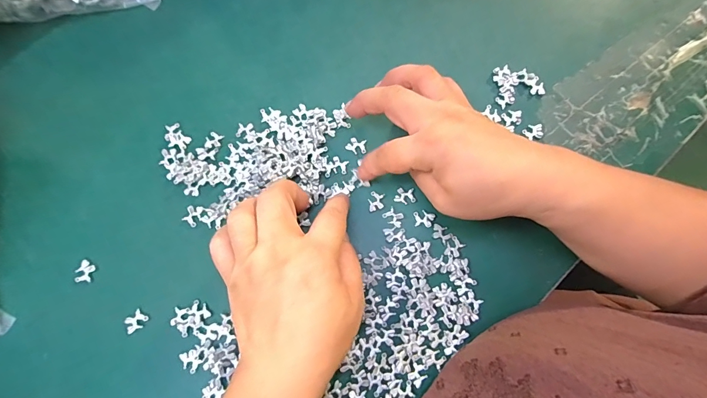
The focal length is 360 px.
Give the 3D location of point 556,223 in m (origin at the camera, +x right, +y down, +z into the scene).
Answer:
(0.131, 0.015, 0.225)

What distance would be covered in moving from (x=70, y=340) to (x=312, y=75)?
0.27 meters

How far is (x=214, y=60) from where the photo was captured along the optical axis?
317 mm

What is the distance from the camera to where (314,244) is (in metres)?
0.21

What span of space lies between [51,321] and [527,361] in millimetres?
328

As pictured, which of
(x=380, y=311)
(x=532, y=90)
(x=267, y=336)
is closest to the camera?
(x=267, y=336)

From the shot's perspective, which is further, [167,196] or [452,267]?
[167,196]

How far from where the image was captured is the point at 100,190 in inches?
11.77

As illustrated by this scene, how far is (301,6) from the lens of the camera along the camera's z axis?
0.32 metres

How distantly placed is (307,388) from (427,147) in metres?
0.15

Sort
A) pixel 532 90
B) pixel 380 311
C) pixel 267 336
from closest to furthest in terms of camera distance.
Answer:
pixel 267 336
pixel 380 311
pixel 532 90

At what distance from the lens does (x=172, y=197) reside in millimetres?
292

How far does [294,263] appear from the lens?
0.684 ft

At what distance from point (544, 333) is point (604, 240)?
0.233ft

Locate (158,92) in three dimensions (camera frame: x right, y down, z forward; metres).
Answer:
(-0.161, -0.089, 0.315)

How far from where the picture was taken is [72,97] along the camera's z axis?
319 millimetres

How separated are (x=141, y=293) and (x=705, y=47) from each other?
0.49 m

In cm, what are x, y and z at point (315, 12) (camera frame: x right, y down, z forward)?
(-3.3, -16.2, 31.9)

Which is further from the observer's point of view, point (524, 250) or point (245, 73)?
point (245, 73)

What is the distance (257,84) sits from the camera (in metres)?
0.31

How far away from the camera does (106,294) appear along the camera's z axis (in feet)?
0.92

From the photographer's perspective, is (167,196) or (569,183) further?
(167,196)
